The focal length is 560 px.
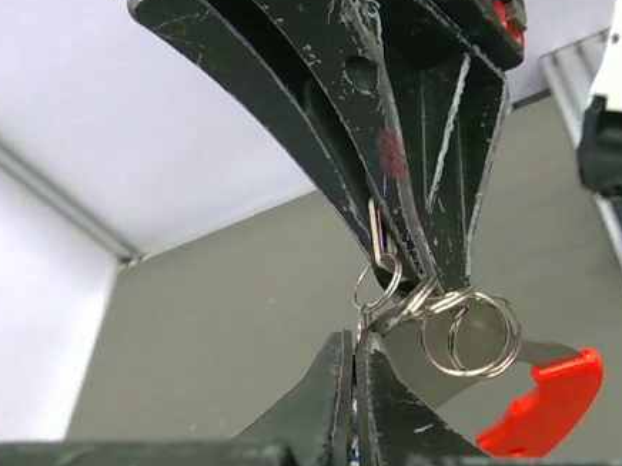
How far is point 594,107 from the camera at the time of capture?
391 mm

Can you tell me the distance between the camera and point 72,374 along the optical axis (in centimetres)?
81.7

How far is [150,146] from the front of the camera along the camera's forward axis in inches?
32.87

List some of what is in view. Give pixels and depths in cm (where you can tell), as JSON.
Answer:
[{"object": "red-headed key", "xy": [542, 406], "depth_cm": 16.9}, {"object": "keyring", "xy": [472, 337]}]

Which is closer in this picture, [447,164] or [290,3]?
[290,3]

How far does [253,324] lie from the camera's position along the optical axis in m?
0.688

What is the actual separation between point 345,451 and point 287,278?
0.630 meters

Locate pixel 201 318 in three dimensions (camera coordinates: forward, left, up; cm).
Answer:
(74.7, 14.4, -11.4)

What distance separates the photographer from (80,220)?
0.932 meters

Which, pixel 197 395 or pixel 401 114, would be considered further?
pixel 197 395

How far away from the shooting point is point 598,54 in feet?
2.149

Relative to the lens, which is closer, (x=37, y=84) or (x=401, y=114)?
(x=401, y=114)

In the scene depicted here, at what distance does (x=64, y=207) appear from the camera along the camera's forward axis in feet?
2.994

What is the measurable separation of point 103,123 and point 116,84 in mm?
70

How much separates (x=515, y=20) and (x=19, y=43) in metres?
0.726

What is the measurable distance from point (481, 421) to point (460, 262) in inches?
13.54

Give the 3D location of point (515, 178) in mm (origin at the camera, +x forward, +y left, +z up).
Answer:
(608, -227, 60)

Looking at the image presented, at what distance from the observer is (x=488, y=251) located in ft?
1.853
